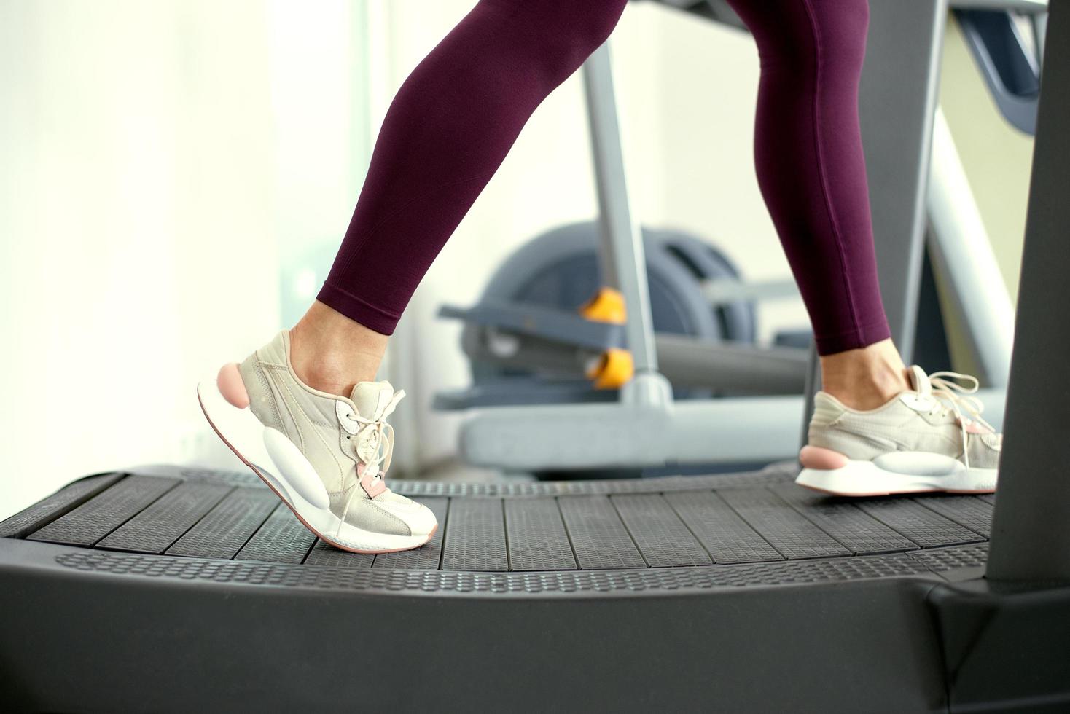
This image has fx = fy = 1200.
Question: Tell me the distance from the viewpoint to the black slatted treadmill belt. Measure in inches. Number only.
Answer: 52.3

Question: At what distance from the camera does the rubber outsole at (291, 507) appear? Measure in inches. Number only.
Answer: 44.5

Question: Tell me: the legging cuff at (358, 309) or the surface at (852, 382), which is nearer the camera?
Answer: legging cuff at (358, 309)

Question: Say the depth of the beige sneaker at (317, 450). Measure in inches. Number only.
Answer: 43.9

